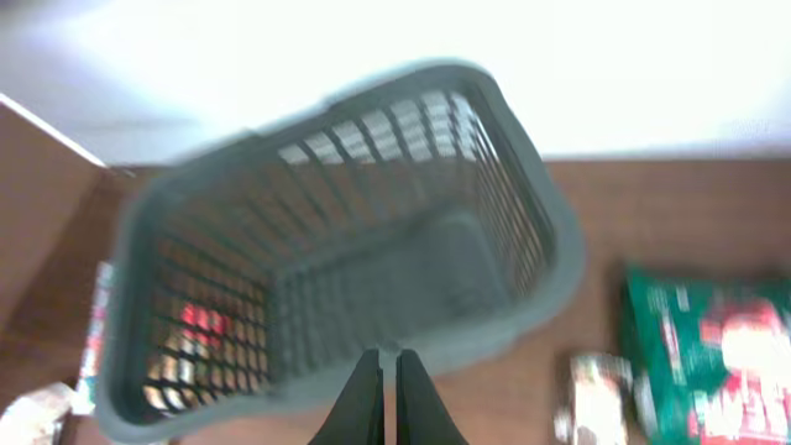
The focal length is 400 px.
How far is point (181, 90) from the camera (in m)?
0.702
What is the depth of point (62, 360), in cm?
73.6
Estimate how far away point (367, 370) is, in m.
0.081
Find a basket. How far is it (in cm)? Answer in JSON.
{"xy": [368, 230], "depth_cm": 66.0}
